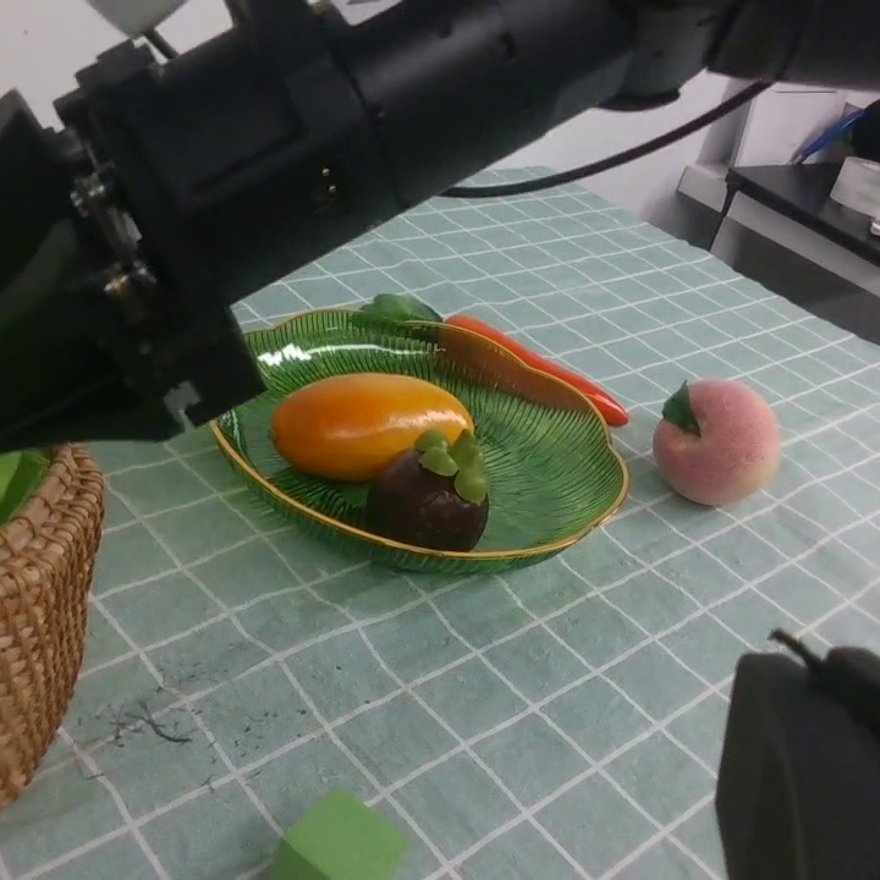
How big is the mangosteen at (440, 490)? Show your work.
Physical size ≈ 6.1 cm
Endpoints: (368, 490), (487, 490)
Size in the image = 487 - 368 = 119 px
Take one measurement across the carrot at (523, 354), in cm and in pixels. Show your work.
Physical size ≈ 13.2 cm
Endpoints: (458, 314), (628, 420)
Size in the image = √((628 - 458)² + (420 - 314)²) = 200 px
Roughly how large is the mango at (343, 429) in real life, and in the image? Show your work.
Physical size ≈ 9.6 cm
Endpoints: (282, 458), (438, 387)
Size in the image = √((438 - 282)² + (458 - 387)²) = 171 px
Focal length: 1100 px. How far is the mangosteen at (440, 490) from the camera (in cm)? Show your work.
Depth = focal length × physical size / size in the image = 1100 × 6.1 / 119 = 56.4 cm
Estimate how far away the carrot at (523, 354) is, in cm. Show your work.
Depth = focal length × physical size / size in the image = 1100 × 13.2 / 200 = 72.6 cm
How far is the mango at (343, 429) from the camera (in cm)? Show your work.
Depth = focal length × physical size / size in the image = 1100 × 9.6 / 171 = 61.8 cm
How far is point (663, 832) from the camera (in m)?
0.468
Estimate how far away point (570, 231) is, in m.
1.053
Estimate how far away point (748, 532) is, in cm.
67.5
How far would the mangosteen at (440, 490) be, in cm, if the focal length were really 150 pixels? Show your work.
Depth = focal length × physical size / size in the image = 150 × 6.1 / 119 = 7.7 cm
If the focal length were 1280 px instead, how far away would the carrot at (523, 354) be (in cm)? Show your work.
Depth = focal length × physical size / size in the image = 1280 × 13.2 / 200 = 84.5 cm
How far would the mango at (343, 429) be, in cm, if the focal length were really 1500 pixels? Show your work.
Depth = focal length × physical size / size in the image = 1500 × 9.6 / 171 = 84.2 cm
